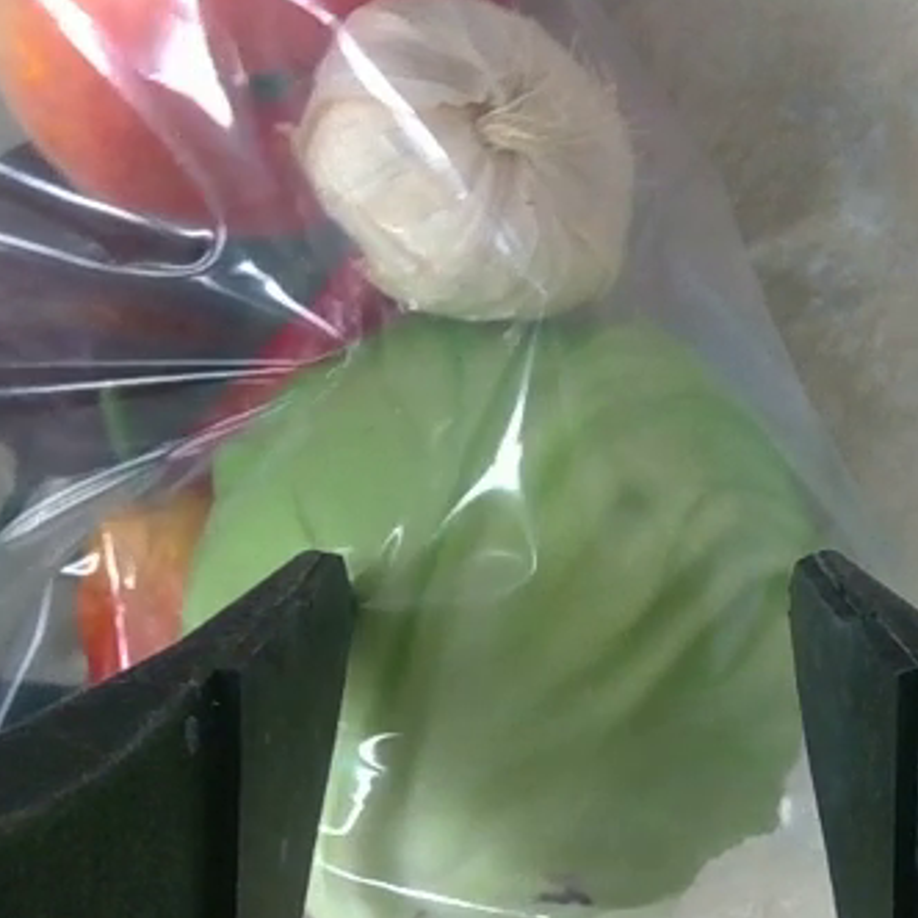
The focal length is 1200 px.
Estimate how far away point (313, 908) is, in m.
0.156
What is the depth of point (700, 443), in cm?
15.5
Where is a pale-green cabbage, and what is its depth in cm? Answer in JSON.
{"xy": [546, 490], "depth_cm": 14.9}
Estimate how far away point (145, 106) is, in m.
0.176
